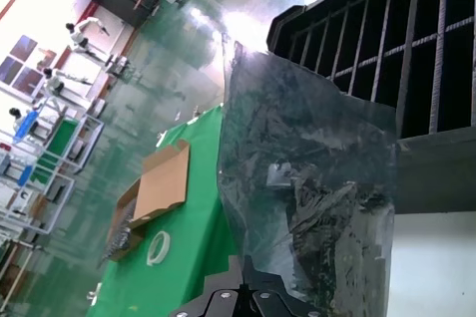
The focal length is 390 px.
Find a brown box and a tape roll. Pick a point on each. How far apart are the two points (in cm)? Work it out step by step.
Brown box: at (159, 189), depth ≈ 117.4 cm
Tape roll: at (154, 257), depth ≈ 104.6 cm
Offset across the image ≈ 16.1 cm
Depth offset = 117.4 - 104.6 = 12.8 cm
Distance = √(offset across the image² + depth offset²) = √(16.1² + 12.8²) = 20.6 cm
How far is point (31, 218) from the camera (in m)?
6.056
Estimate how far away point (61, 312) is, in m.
4.013
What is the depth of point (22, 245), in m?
5.842
